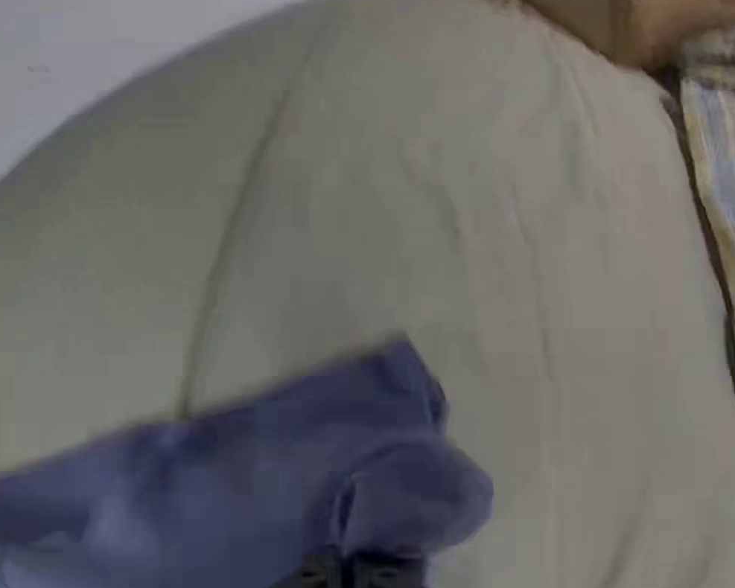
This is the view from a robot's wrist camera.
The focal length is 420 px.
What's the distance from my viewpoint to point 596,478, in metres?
0.171 m
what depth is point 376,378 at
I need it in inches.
9.0 in
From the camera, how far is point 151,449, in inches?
9.1 in
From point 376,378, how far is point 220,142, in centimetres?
34.1 cm
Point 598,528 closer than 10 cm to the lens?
no
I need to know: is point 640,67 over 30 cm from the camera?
yes
